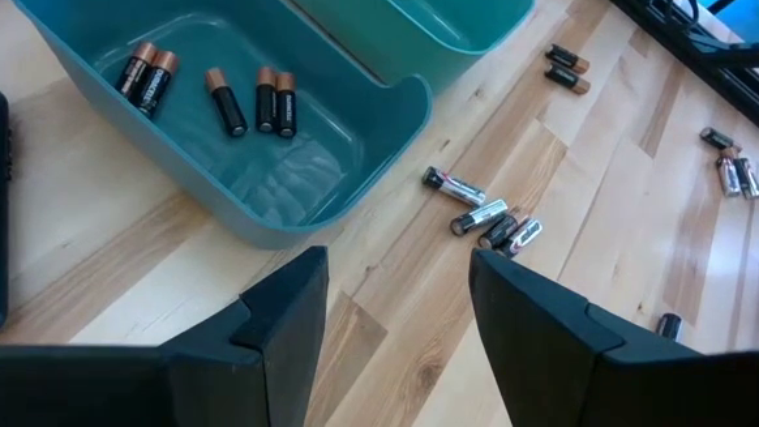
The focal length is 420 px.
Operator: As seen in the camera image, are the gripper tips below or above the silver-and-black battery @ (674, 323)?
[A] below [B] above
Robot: [B] above
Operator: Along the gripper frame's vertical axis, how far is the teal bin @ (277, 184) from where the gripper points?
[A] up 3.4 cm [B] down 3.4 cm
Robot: [B] down 3.4 cm
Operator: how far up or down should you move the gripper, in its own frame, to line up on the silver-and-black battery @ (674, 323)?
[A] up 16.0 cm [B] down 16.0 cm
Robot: [B] down 16.0 cm
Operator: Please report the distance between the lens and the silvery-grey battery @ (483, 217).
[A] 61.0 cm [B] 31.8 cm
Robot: [B] 31.8 cm
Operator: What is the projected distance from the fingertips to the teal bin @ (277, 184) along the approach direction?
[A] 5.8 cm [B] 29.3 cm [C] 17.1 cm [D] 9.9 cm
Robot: [C] 17.1 cm
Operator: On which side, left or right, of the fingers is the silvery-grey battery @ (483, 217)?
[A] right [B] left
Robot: [A] right
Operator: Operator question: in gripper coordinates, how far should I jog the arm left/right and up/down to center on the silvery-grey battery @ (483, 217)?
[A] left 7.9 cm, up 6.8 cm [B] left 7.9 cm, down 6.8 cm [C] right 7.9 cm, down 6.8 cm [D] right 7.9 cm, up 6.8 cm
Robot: [C] right 7.9 cm, down 6.8 cm
